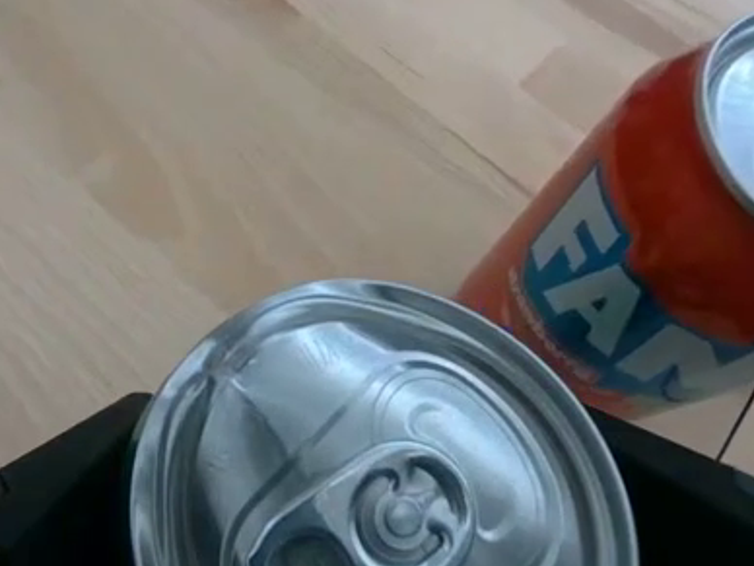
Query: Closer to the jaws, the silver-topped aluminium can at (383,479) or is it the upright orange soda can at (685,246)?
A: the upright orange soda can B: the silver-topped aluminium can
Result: B
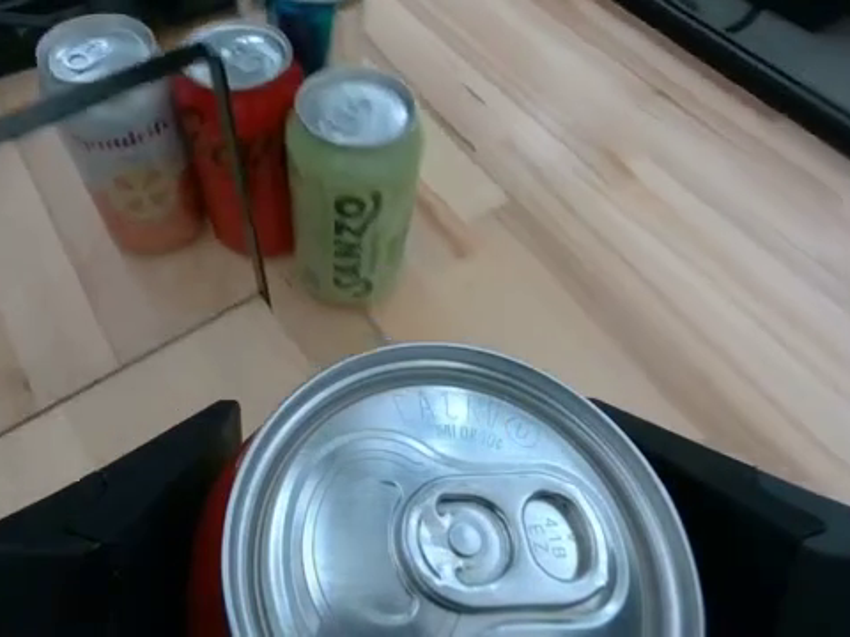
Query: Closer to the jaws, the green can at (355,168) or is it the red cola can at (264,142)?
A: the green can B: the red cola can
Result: A
